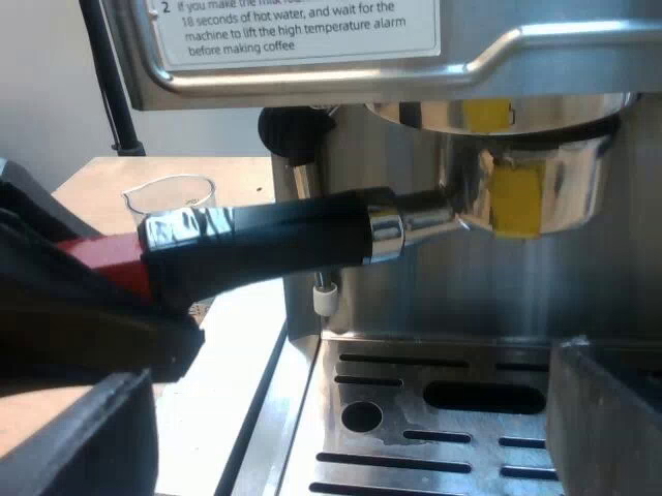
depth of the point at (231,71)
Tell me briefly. The depth of the point at (231,71) is 6.3 inches.
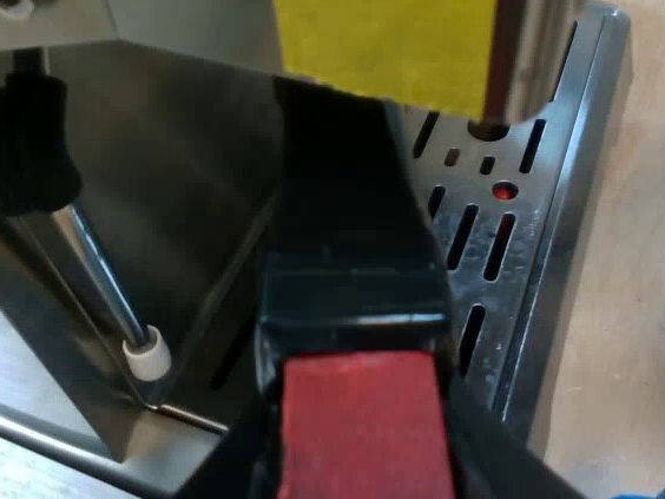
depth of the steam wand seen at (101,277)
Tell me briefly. The depth of the steam wand seen at (101,277) is 7.5 inches.
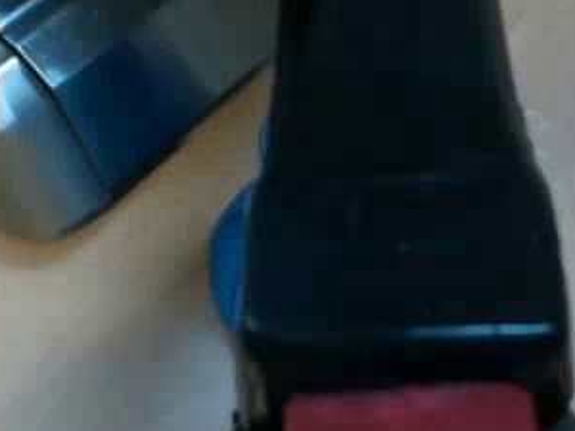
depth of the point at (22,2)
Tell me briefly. The depth of the point at (22,2) is 9.5 inches.
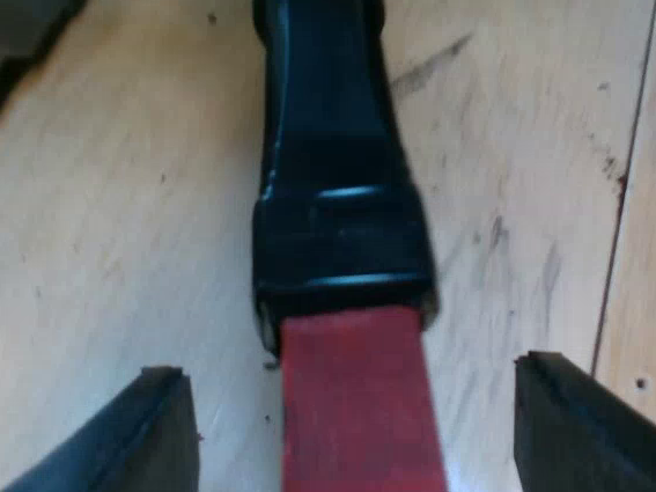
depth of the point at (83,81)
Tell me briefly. The depth of the point at (83,81) is 11.9 inches.
